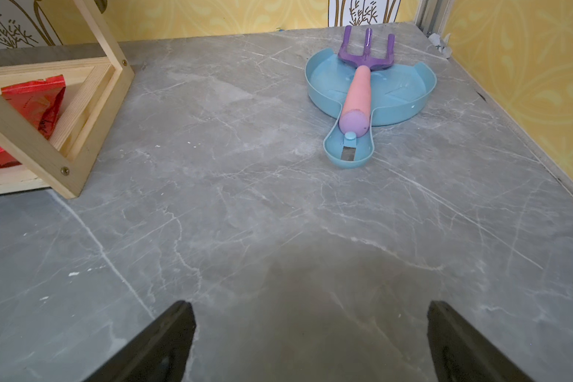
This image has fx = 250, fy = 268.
Q: 8cm forward along the gripper axis — would that still leave it short of the red tea bag at x=36, y=97? (yes/no)
A: yes
Q: Exercise: find the lateral displacement from the fingertips to the red tea bag at x=36, y=97. Round it.
A: 24cm left
Q: Quick one: in the hand's frame, is the red tea bag at x=36, y=97 up or down from the tool line, and how far? Round it.
A: 4cm up
